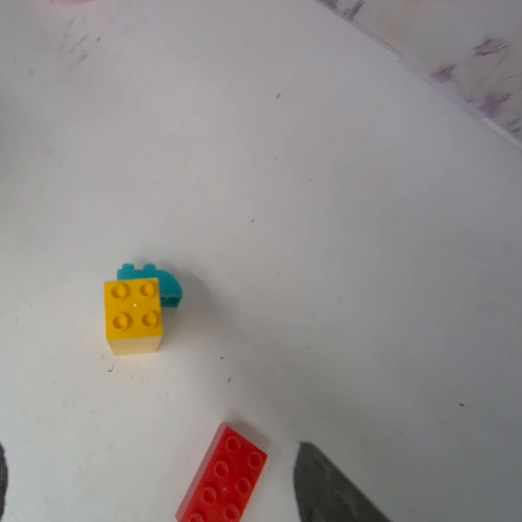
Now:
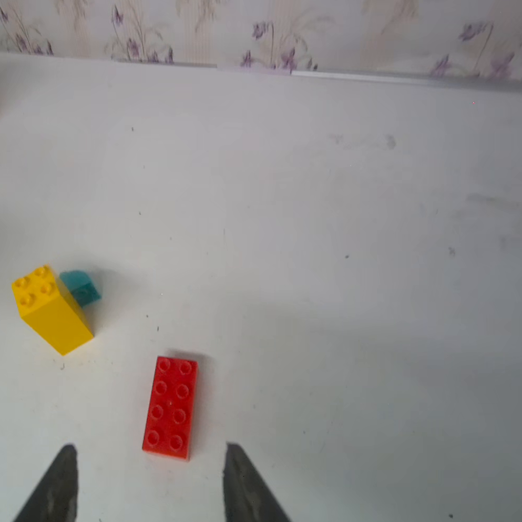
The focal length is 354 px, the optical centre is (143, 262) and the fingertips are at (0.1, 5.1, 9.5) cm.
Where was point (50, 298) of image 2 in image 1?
[149, 332]
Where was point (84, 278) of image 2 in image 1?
[174, 289]
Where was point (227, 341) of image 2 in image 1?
[300, 434]
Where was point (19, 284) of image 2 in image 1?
[115, 291]
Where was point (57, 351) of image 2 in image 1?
[110, 348]
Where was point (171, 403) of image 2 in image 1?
[225, 490]
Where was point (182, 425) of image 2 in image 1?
out of view
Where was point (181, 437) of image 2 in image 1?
out of view
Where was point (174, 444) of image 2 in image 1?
out of view
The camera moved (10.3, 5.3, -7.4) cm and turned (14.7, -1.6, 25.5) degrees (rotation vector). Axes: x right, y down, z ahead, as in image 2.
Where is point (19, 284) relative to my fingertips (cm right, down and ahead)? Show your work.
In image 1: (115, 291)
Lens distortion: small
With the camera's turn undone = (115, 291) rotated by (-14.7, 1.6, -25.5) degrees = (160, 391)
Shift in x = 160 - 19 = 141 px
Pixels from centre = 160 - 143 = 17 px
Depth = (focal length * move right - pixels from centre * move ahead) / shift = (354 * 10.3 - 17 * (-7.4)) / 141 = (3646.2 - (-125.8)) / 141 = 3772 / 141 = 26.8 cm
Right of the camera ~ -9.4 cm
Down from the camera ~ 1.5 cm
From the fingertips = (right, down, depth) - fingertips = (-9.4, 1.5, 26.8) - (0.1, 5.1, 9.5) = (-9.5, -3.6, 17.3) cm
Between the fingers? no
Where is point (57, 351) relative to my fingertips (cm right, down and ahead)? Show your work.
In image 1: (110, 348)
Lens distortion: small
With the camera's turn undone = (110, 348) rotated by (-14.7, 1.6, -25.5) degrees = (183, 454)
Shift in x = 183 - 57 = 126 px
Pixels from centre = 183 - 143 = 40 px
Depth = (focal length * move right - pixels from centre * move ahead) / shift = (354 * 10.3 - 40 * (-7.4)) / 126 = (3646.2 - (-296)) / 126 = 3942.2 / 126 = 31.3 cm
Right of the camera ~ -7.6 cm
Down from the camera ~ 7.4 cm
From the fingertips = (right, down, depth) - fingertips = (-7.6, 7.4, 31.3) - (0.1, 5.1, 9.5) = (-7.7, 2.3, 21.8) cm
Between the fingers? no
